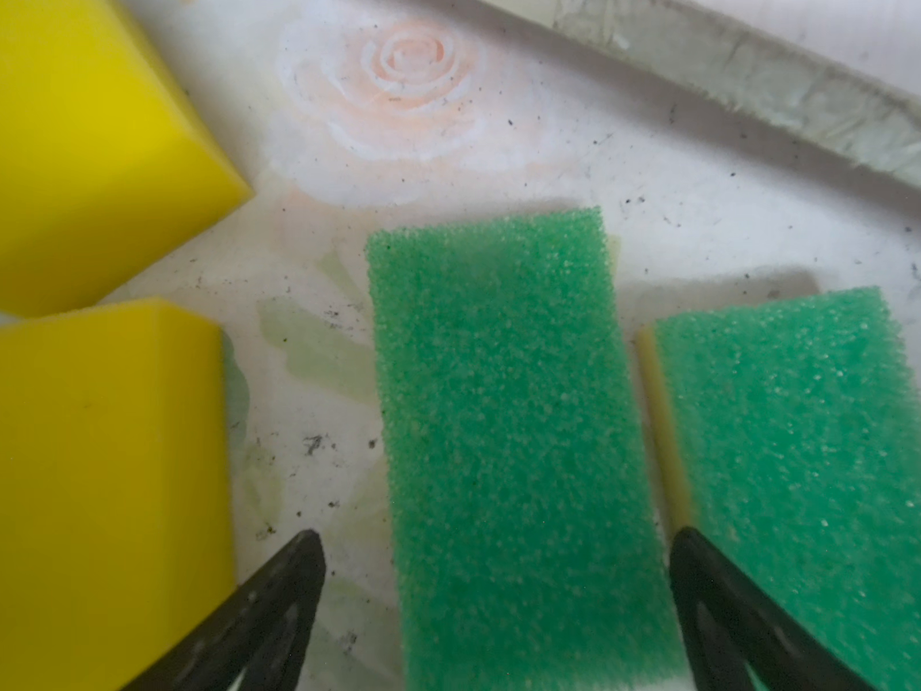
Query: Which edge of the yellow sponge at 96,536, right or left as the camera sees it, should a person grab to hold it at the end farthest from the gripper?
Result: left
Query: Along the camera's left-right direction, which way would the green sponge at 533,588 have to move to get farther from the yellow sponge at 96,536: left or right?
Result: right
